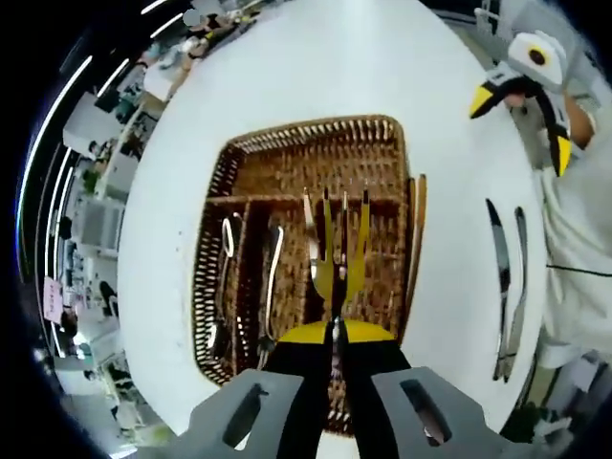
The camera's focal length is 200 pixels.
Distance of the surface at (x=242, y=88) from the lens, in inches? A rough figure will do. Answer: From the lens, the surface at (x=242, y=88) is about 14 in away.
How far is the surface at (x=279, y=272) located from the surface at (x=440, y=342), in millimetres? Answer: The real-world distance between the surface at (x=279, y=272) and the surface at (x=440, y=342) is approximately 206 mm.
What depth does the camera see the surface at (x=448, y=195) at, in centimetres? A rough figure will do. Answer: The surface at (x=448, y=195) lies at roughly 20 cm from the camera.
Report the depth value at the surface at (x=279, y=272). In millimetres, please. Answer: Looking through the camera, the surface at (x=279, y=272) is about 238 mm away.
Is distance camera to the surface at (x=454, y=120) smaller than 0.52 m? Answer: yes
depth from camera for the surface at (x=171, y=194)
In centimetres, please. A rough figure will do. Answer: In camera coordinates, the surface at (x=171, y=194) has a depth of 37 cm.
